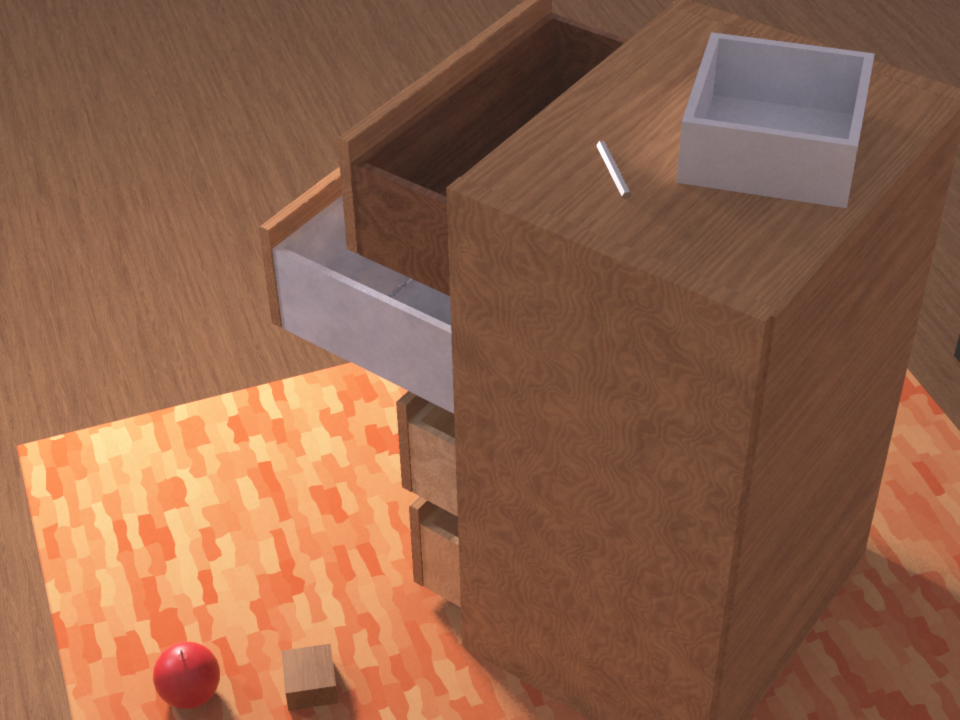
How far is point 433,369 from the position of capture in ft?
4.778

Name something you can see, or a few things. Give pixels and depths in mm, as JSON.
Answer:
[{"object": "bin", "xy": [780, 102], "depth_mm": 1332}, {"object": "block", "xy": [309, 677], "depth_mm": 1591}]

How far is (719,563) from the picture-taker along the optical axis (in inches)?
51.92

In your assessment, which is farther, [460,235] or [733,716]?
[733,716]

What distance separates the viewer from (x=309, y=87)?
398.7 cm

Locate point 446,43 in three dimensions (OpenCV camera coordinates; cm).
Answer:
(-8.8, -82.8, 413.4)

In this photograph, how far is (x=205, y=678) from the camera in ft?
5.151

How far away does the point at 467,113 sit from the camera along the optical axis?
1469mm

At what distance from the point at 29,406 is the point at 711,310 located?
2255 mm

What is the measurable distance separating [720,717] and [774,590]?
132mm

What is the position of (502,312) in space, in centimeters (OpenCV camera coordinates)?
(1.9, -3.9, 130.3)

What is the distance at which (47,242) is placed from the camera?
3.532m

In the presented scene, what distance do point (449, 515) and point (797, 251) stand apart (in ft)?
1.936

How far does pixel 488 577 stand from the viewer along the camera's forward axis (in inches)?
60.91

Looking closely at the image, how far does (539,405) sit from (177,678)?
0.496 metres

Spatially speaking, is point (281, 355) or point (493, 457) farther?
point (281, 355)

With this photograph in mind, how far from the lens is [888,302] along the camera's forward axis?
138.8 centimetres

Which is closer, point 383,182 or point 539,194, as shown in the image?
point 539,194
